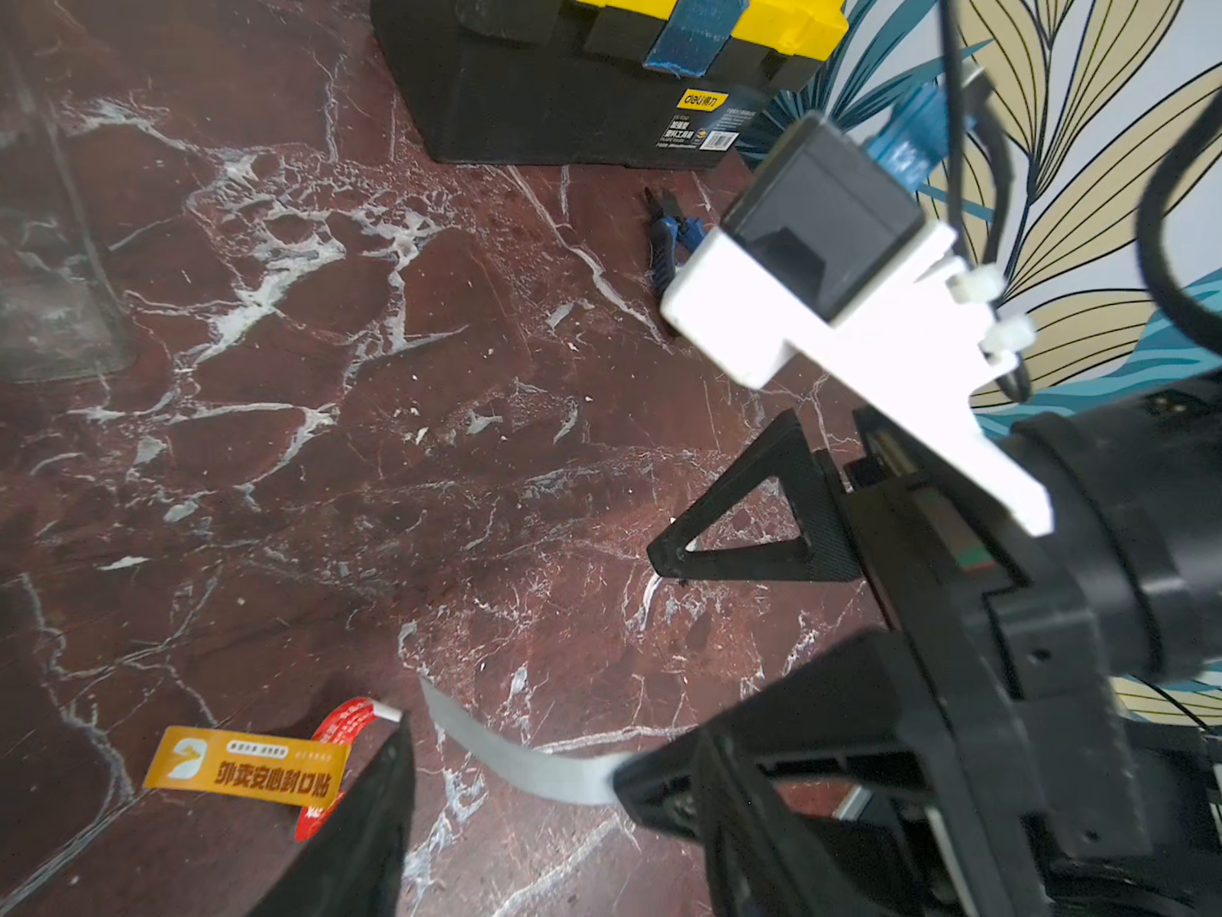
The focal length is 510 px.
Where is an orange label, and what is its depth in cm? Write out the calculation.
Pixel: (276, 769)
Endpoints: (155, 755), (342, 777)
Size in the image = √((342 - 155)² + (777 - 755)²) = 188 px
Actual size ≈ 7.1 cm
Distance = focal length · actual size / size in the image = 510 · 7.1 / 188 = 19.3 cm
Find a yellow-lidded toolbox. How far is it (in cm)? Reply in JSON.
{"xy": [530, 81], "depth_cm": 34.6}
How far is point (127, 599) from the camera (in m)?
0.216
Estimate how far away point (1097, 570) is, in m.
0.109
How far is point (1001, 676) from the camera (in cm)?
9.7
